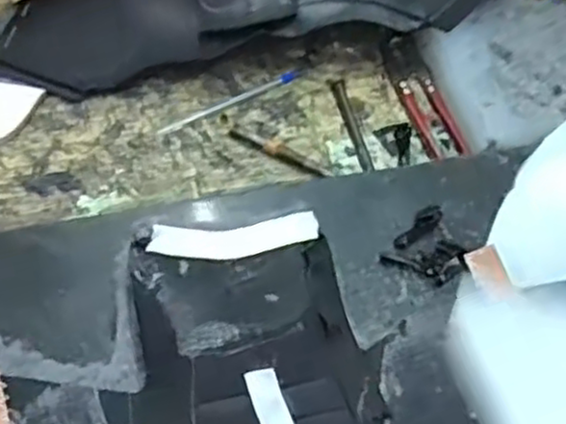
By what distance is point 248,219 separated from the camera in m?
0.320

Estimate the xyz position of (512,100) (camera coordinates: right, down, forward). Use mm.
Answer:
(127, -61, 426)

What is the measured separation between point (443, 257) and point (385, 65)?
0.163 meters

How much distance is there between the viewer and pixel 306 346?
0.309m

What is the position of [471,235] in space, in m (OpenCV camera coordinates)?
(0.093, 0.012, 0.370)

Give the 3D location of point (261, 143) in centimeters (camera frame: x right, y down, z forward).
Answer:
(-1.3, -4.0, 42.4)

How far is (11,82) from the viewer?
17.29 inches

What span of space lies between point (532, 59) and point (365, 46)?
100 millimetres

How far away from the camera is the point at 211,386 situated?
0.289 m

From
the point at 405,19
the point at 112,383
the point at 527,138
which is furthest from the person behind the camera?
the point at 405,19

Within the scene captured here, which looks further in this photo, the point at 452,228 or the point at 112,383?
the point at 452,228

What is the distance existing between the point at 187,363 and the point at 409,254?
13.0 centimetres

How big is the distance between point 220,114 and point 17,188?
0.129 meters

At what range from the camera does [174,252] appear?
0.298 meters

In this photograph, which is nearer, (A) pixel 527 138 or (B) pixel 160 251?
(B) pixel 160 251

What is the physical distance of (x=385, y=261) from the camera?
1.174 ft

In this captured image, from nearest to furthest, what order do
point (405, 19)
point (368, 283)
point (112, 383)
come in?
point (112, 383)
point (368, 283)
point (405, 19)

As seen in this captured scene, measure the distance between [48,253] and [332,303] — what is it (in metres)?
0.141

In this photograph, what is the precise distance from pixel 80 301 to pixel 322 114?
19.9cm

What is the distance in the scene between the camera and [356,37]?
483mm

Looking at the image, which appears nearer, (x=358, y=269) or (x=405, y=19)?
(x=358, y=269)

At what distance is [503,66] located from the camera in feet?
1.451

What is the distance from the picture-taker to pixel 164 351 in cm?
28.9
